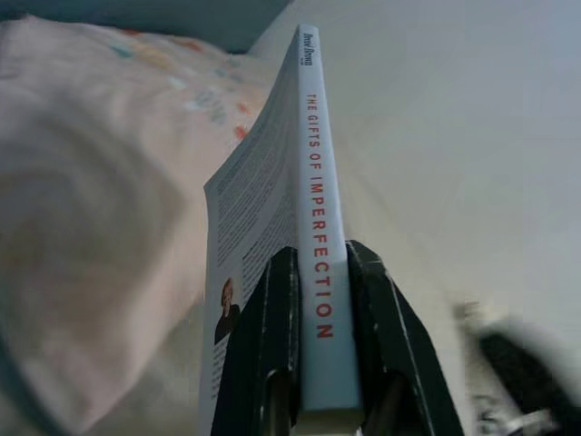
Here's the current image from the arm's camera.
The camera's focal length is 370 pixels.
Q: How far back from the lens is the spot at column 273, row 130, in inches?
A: 7.1
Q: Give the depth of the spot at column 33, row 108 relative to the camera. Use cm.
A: 32.2
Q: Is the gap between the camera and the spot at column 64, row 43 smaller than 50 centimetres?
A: yes
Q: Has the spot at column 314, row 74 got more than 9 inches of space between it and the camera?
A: no
